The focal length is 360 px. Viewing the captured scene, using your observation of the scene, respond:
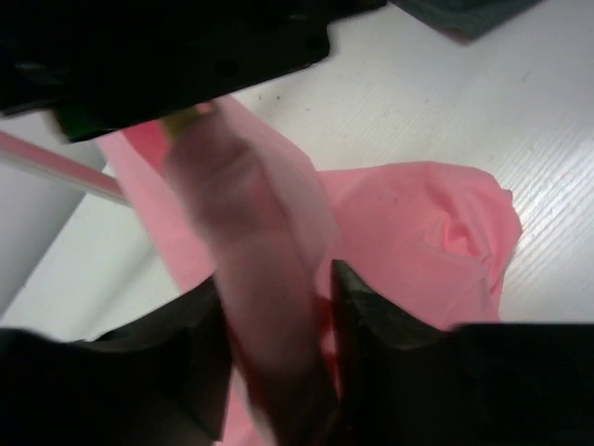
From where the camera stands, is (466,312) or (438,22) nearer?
(466,312)

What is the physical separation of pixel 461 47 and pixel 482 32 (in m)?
0.021

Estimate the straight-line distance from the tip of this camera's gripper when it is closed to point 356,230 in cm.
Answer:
20.7

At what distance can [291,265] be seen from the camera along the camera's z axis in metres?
0.114

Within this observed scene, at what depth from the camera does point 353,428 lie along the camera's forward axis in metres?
0.097

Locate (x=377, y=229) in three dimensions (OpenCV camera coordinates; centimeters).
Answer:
(7.4, 0.7, 33.6)

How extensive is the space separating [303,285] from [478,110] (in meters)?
0.292

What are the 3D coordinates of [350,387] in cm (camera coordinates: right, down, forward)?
(1.5, 4.6, 10.0)

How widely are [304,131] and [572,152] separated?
9.80 inches

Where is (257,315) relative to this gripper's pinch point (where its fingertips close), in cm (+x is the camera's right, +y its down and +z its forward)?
(-0.6, 1.2, -4.0)

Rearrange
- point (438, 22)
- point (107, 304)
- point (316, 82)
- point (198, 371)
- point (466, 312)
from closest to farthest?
point (198, 371), point (466, 312), point (438, 22), point (316, 82), point (107, 304)

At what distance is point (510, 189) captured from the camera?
0.976 ft

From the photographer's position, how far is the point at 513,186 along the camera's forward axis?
297 mm

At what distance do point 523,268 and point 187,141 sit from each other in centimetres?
27.8

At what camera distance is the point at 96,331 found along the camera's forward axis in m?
0.490

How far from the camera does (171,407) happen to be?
0.235 feet

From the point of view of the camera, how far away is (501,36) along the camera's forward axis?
332 millimetres

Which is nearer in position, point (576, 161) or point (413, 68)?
point (576, 161)

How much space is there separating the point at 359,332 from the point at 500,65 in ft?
1.121

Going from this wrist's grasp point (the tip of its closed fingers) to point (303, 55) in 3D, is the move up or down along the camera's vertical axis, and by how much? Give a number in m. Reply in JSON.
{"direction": "up", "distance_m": 0.049}

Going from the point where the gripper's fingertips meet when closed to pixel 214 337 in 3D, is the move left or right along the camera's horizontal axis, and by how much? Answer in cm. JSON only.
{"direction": "left", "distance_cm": 1.8}

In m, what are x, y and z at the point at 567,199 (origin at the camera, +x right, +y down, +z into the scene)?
(0.210, -0.017, 0.277)

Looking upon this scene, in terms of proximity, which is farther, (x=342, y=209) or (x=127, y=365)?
(x=342, y=209)

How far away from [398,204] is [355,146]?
0.270ft

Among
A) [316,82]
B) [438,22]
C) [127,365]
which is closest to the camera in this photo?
[127,365]

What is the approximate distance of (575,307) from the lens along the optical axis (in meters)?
0.258

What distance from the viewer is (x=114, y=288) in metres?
0.493
